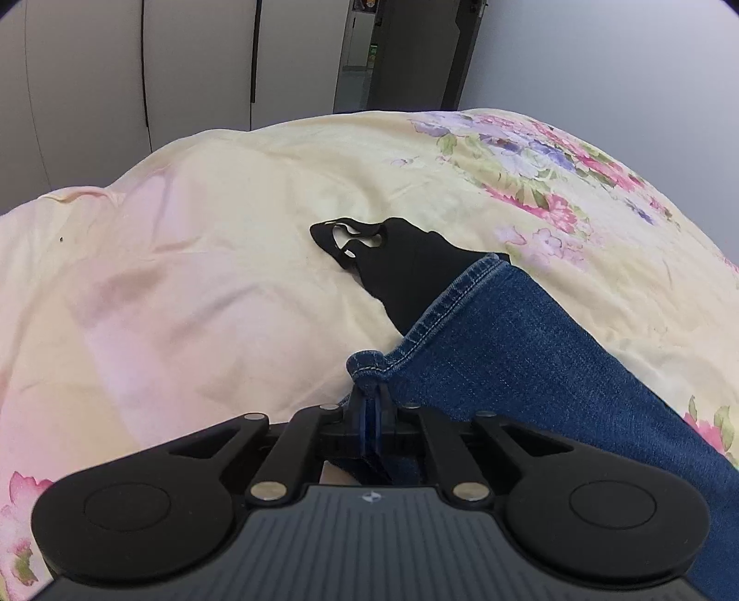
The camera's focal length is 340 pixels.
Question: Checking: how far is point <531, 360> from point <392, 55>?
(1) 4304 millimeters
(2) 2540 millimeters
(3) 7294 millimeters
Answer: (2)

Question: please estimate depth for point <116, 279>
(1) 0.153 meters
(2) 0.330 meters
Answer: (1)

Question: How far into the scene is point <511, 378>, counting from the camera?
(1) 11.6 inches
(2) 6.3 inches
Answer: (2)

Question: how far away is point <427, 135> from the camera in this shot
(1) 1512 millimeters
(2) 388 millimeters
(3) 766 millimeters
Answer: (2)

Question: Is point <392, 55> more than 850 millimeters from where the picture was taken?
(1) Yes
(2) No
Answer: (1)

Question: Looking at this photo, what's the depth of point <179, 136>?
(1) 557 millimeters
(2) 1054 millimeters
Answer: (2)

